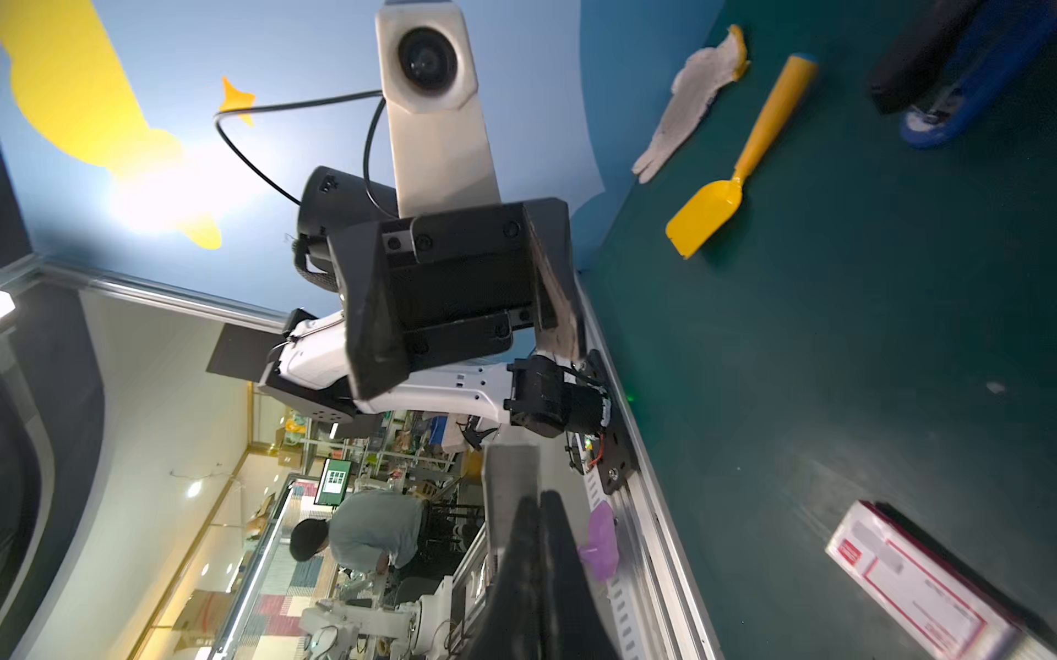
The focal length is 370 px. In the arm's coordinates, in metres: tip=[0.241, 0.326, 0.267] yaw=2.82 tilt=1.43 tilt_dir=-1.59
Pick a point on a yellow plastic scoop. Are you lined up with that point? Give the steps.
Yellow plastic scoop: pixel (713, 204)
Where the gripper would land, going straight down: (1026, 585)
Gap right in the image ≈ -0.021 m
Gap up in the image ≈ 0.328 m
Image right, in the arm's axes = (cos(yaw), sin(yaw)) = (cos(2.82), sin(2.82)) = (-0.949, 0.316)
Image up, in the arm's axes = (-sin(yaw), cos(yaw)) = (-0.316, -0.949)
Move = gap right × image right + gap up × image up = -0.021 × (-0.949, 0.316) + 0.328 × (-0.316, -0.949) = (-0.084, -0.318) m
Target = tip + move = (0.241, 0.326) + (-0.084, -0.318) = (0.157, 0.008) m
Distance to move = √((-0.084)² + (-0.318)²) = 0.329 m
Lined up (within 0.02 m)? 0.329 ≥ 0.02, so no
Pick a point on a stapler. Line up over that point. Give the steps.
Stapler: pixel (966, 47)
Where the gripper would land, going straight down: (1026, 585)
Gap right in the image ≈ 0.152 m (measured parallel to the ground, though from here the point appears left of the landing spot)
Gap up in the image ≈ 0.218 m
Image right, in the arm's axes = (cos(yaw), sin(yaw)) = (cos(2.82), sin(2.82)) = (-0.949, 0.316)
Image up, in the arm's axes = (-sin(yaw), cos(yaw)) = (-0.316, -0.949)
Move = gap right × image right + gap up × image up = 0.152 × (-0.949, 0.316) + 0.218 × (-0.316, -0.949) = (-0.213, -0.159) m
Target = tip + move = (0.241, 0.326) + (-0.213, -0.159) = (0.028, 0.167) m
Distance to move = √((-0.213)² + (-0.159)²) = 0.266 m
Already lined up (within 0.02 m)? 0.266 ≥ 0.02, so no
